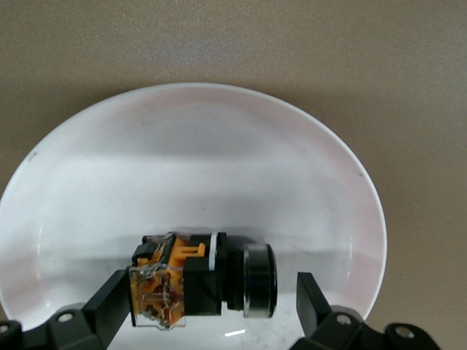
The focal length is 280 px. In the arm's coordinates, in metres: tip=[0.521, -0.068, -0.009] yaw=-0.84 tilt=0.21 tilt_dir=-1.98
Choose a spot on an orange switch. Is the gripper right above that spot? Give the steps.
Orange switch: at (201, 281)
Where the gripper would land: (216, 278)
Gap right in the picture: about -0.007 m
Gap up in the picture: about 0.025 m
Picture right, in the arm's axes = (cos(yaw), sin(yaw)) = (cos(-0.84), sin(-0.84)) = (0.667, -0.745)
Picture up, in the arm's axes = (-sin(yaw), cos(yaw)) = (0.745, 0.667)
Move = gap right * picture right + gap up * picture up = -0.007 * (0.667, -0.745) + 0.025 * (0.745, 0.667) = (0.014, 0.022) m
New position = tip + move = (0.521, -0.068) + (0.014, 0.022) = (0.535, -0.046) m
Distance to move = sqrt(0.014^2 + 0.022^2) = 0.026 m
Lined up (within 0.02 m)? 0.026 >= 0.02, so no
